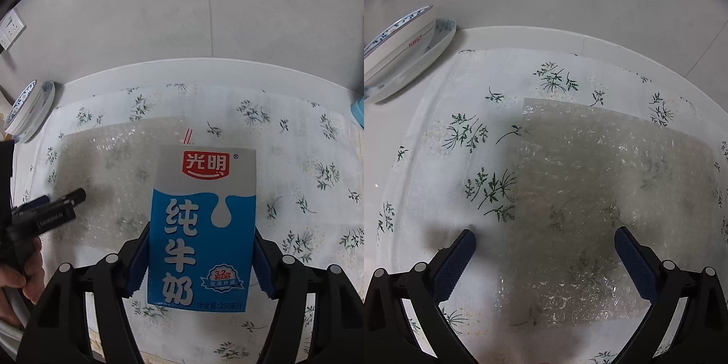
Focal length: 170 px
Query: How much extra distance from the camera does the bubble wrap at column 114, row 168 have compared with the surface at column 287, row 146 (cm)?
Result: 4 cm
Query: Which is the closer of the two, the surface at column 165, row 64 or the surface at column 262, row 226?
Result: the surface at column 262, row 226
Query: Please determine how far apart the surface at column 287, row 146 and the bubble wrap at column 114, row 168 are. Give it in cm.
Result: 23 cm
